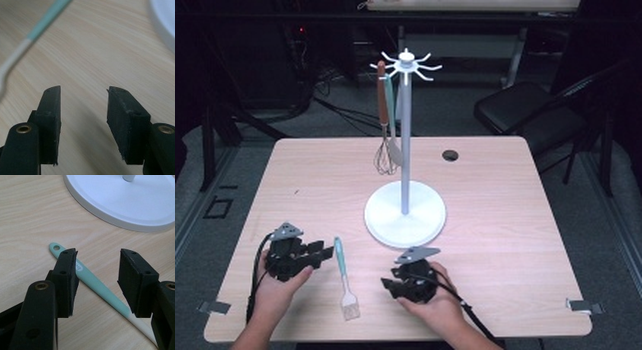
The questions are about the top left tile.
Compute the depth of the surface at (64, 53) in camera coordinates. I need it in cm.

Roughly 15.9 cm.

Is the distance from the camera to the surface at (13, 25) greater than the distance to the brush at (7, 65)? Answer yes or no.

Yes

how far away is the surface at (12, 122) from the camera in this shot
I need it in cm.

13.1 cm.

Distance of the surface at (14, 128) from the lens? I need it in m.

I'd estimate 0.065 m.

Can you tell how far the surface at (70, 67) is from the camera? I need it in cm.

15.1 cm from the camera.

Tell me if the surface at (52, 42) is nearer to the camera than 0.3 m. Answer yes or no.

Yes

